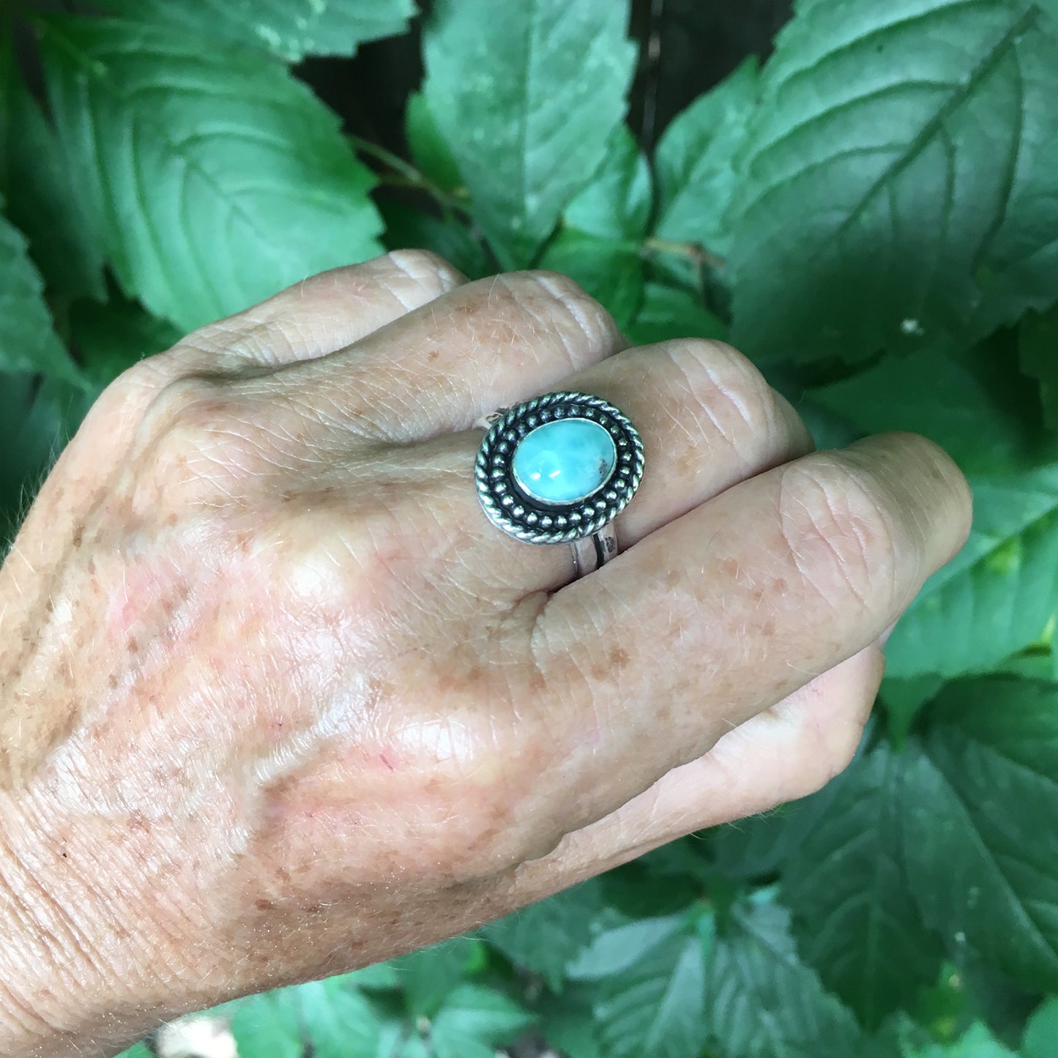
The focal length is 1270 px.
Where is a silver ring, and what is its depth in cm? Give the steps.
Pixel: (559, 473)
Endpoints: (506, 409), (618, 549)
Size in the image = √((618 − 506)² + (549 − 409)²) = 179 px
Real size ≈ 2.1 cm
Depth = focal length × real size ÷ size in the image = 1270 × 2.1 ÷ 179 = 14.9 cm
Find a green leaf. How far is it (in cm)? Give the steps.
Pixel: (203, 166)
Endpoints: (45, 39), (337, 264)
Size in the image = √((337 − 45)² + (264 − 39)²) = 369 px
Real size ≈ 6.6 cm
Depth = focal length × real size ÷ size in the image = 1270 × 6.6 ÷ 369 = 22.7 cm
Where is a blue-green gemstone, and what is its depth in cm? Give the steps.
Pixel: (564, 460)
Endpoints: (514, 476), (615, 446)
Size in the image = √((615 − 514)² + (476 − 446)²) = 105 px
Real size ≈ 1.2 cm
Depth = focal length × real size ÷ size in the image = 1270 × 1.2 ÷ 105 = 14.5 cm
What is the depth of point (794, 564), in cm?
15.0
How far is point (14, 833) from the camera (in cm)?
17.4
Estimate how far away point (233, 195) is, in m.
0.226
